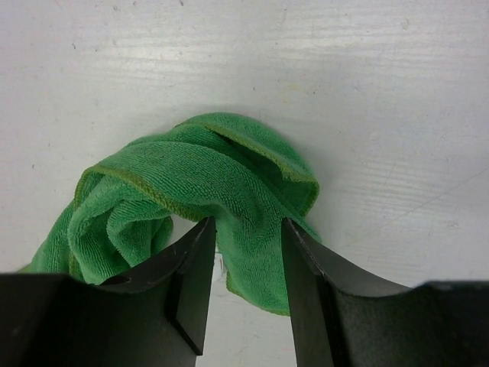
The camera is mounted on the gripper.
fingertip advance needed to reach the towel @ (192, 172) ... 17 millimeters
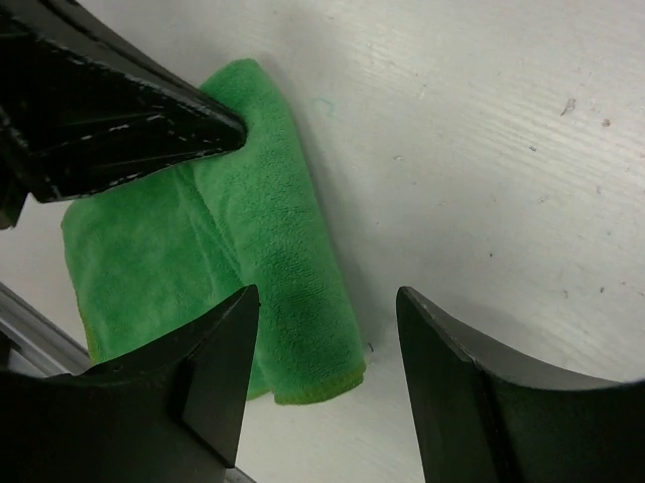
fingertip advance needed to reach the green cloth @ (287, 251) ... 30 millimeters
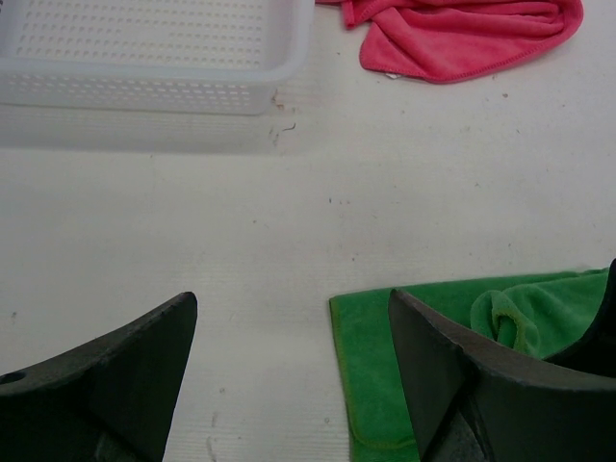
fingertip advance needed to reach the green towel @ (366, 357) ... 59 millimeters
